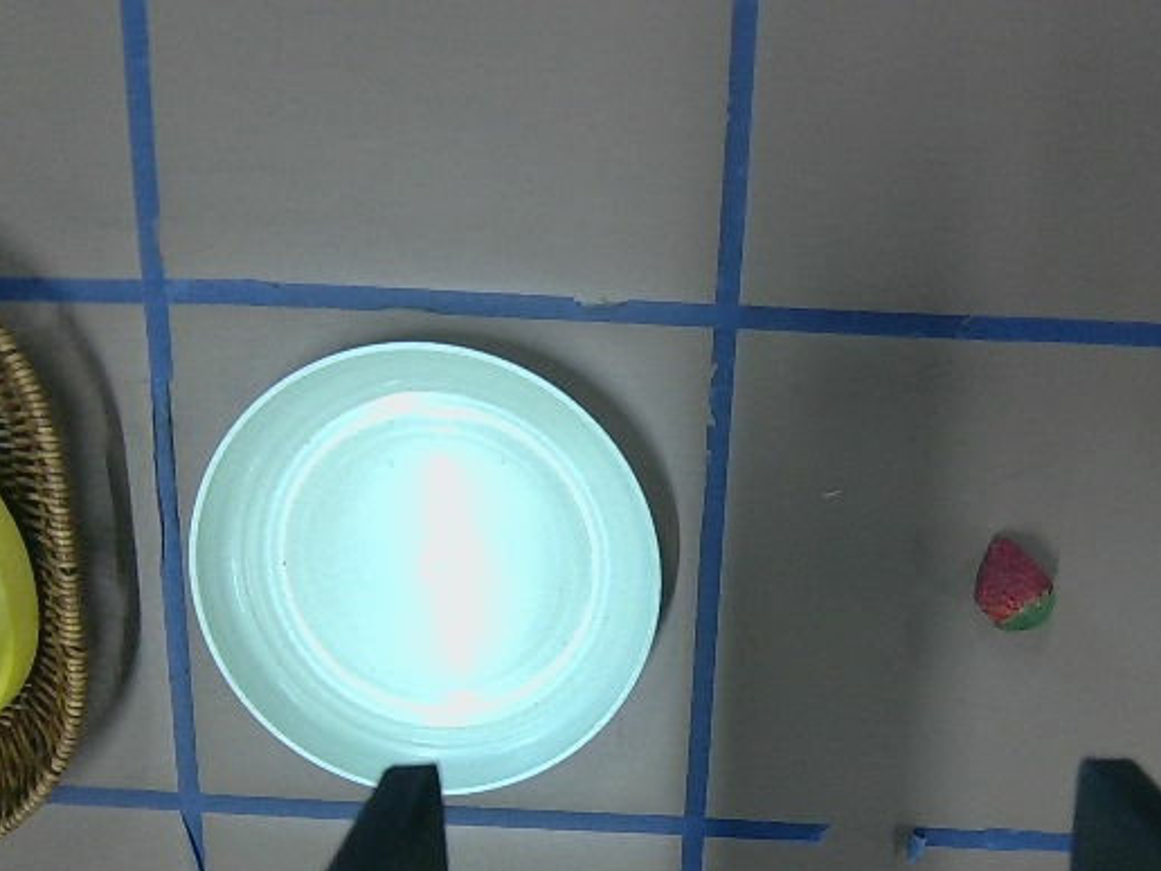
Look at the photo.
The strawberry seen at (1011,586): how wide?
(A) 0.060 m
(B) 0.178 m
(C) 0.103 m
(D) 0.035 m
D
